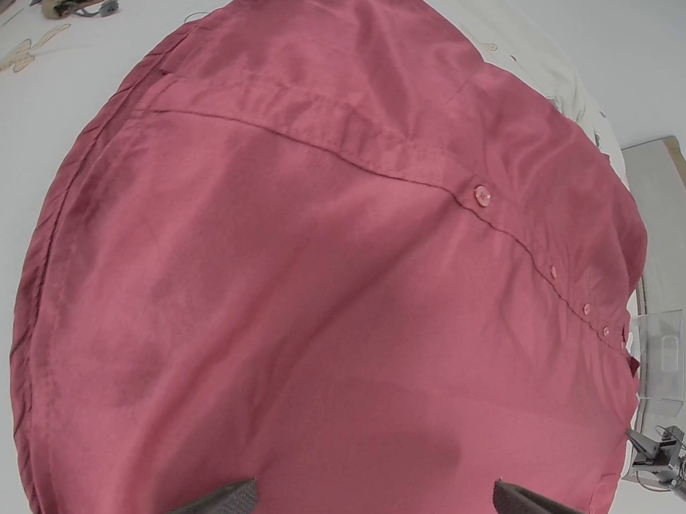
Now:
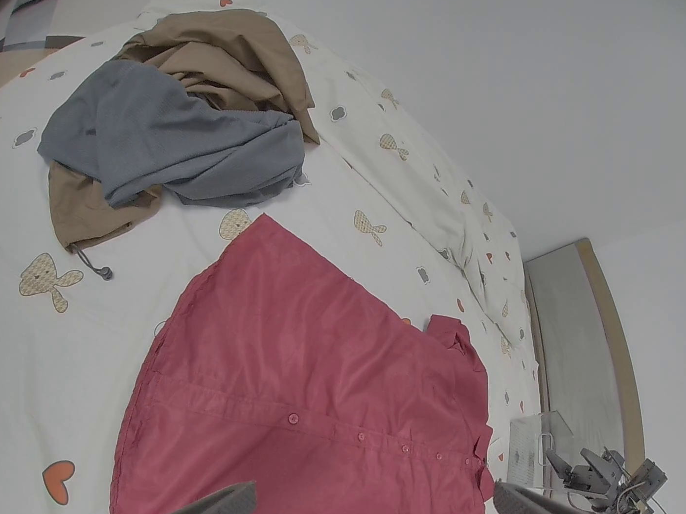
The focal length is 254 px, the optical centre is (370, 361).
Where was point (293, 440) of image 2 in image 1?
[486, 235]
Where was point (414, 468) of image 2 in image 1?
[591, 343]
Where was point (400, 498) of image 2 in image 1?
[584, 385]
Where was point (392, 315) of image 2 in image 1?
[557, 110]
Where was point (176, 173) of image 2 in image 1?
out of view
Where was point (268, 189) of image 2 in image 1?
out of view
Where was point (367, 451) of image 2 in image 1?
[560, 298]
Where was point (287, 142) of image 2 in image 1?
out of view
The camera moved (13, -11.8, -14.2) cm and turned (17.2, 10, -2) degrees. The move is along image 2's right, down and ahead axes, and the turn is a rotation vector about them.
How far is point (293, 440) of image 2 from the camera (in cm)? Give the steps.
In image 1: (486, 235)
Lens distortion: too large to triangulate
Depth ≈ 28.5 cm
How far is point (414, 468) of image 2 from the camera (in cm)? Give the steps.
In image 1: (591, 343)
Lens distortion: too large to triangulate
Depth ≈ 40.5 cm
